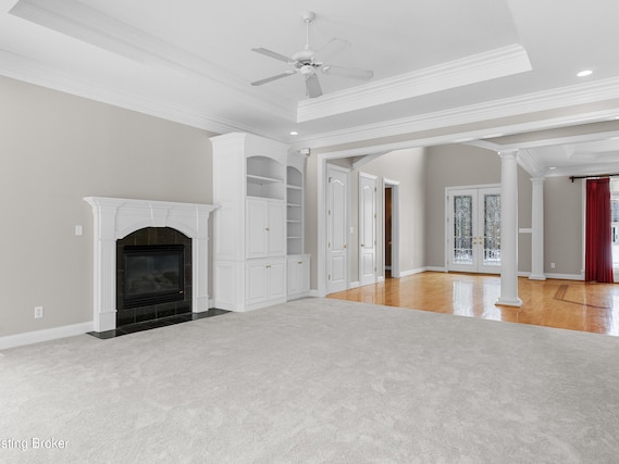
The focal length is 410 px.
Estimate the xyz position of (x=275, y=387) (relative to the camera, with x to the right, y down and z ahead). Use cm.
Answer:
(-24, 108, 280)

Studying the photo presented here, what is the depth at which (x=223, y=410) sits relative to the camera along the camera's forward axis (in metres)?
2.43

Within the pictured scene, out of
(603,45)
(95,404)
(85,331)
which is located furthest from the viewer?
(85,331)

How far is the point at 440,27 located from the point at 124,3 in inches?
108

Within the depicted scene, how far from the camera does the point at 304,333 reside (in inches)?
171

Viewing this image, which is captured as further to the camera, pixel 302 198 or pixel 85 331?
pixel 302 198

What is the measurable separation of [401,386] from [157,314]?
3265 mm

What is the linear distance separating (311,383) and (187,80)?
3393mm

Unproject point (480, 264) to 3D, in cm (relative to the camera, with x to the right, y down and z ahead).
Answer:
(438, 84, 1059)

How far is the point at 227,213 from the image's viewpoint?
5.66m

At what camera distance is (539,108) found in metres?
4.90

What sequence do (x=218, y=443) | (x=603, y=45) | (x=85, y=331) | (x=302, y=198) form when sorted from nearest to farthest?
(x=218, y=443)
(x=603, y=45)
(x=85, y=331)
(x=302, y=198)

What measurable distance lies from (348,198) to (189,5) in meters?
4.92

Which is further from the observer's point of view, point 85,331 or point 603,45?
point 85,331

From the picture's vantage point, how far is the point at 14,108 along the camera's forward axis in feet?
12.3

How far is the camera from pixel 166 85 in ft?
14.6

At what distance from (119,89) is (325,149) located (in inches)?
131

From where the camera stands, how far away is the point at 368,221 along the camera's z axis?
8.59m

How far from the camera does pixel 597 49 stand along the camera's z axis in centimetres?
369

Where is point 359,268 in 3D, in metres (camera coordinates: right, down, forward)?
(1.00, 0.75, 8.20)

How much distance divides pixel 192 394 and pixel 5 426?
1.01 meters

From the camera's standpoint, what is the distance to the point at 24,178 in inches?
150

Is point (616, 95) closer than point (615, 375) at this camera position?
No
